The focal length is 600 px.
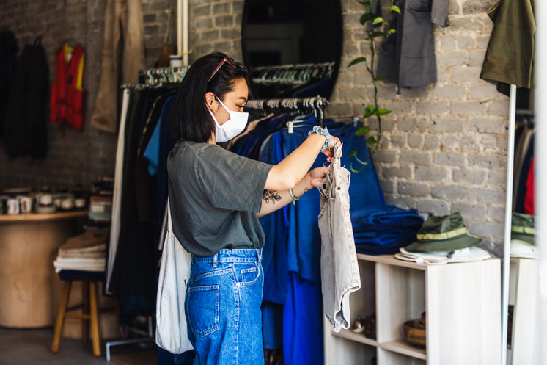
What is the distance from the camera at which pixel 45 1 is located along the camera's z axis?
578 cm

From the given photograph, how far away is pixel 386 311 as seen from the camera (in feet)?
9.04

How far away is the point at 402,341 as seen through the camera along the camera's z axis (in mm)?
2738

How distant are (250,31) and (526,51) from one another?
6.14 ft

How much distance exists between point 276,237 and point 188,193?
89 centimetres

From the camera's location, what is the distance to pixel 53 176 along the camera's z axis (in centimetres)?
574

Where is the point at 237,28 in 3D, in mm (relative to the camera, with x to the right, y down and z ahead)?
(-234, -1013, 3955)

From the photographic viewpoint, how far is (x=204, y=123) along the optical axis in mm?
2078

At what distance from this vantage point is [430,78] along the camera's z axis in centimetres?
294

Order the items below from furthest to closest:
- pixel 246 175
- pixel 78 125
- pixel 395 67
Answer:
1. pixel 78 125
2. pixel 395 67
3. pixel 246 175

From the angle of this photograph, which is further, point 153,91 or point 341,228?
point 153,91

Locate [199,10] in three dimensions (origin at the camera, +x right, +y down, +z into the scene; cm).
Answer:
(-51, -119, 417)

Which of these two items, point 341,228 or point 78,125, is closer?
point 341,228

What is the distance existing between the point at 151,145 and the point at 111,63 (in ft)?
5.19

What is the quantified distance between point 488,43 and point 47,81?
4451mm

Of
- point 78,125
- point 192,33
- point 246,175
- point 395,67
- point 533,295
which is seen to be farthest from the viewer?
point 78,125

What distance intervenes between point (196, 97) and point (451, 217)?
1.29 m

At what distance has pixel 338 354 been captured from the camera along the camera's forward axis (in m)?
2.92

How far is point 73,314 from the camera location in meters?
4.06

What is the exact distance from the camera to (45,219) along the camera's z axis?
14.4ft

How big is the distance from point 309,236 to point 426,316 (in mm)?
628

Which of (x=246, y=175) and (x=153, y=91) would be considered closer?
(x=246, y=175)

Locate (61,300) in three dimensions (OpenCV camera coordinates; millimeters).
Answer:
(-1428, 792, 4059)
